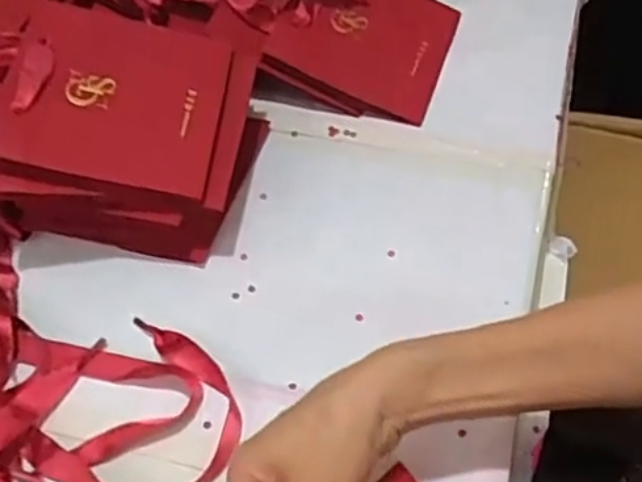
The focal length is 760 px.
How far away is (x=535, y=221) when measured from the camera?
53.8 centimetres

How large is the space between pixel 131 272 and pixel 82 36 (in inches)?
6.75

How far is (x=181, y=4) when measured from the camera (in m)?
0.604

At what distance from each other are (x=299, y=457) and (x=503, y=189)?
27.9 cm

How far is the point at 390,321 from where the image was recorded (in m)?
0.518

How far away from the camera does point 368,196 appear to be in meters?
0.564

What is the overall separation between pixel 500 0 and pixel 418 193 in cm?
22.7

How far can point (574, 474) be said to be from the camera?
661 millimetres

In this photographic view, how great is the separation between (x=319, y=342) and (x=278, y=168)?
15.0 centimetres

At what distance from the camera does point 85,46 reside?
53.8 cm

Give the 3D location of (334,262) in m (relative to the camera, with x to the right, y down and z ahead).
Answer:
(0.009, 0.015, 0.538)

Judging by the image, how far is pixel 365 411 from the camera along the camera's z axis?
36.5cm

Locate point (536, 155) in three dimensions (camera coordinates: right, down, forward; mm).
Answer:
(163, -65, 566)

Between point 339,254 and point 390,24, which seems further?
point 390,24

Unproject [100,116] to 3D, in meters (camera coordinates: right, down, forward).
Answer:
(-0.149, -0.084, 0.517)

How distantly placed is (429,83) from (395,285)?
7.46 inches

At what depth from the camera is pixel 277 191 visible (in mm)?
579

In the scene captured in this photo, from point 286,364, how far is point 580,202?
1.706ft

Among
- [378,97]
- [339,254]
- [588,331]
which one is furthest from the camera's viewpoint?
[378,97]

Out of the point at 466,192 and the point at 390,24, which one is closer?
the point at 466,192

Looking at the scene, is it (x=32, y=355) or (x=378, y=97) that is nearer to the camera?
(x=32, y=355)

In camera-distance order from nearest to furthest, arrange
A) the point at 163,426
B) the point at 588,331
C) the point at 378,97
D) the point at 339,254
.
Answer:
the point at 588,331 → the point at 163,426 → the point at 339,254 → the point at 378,97

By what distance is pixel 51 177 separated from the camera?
1.615 feet
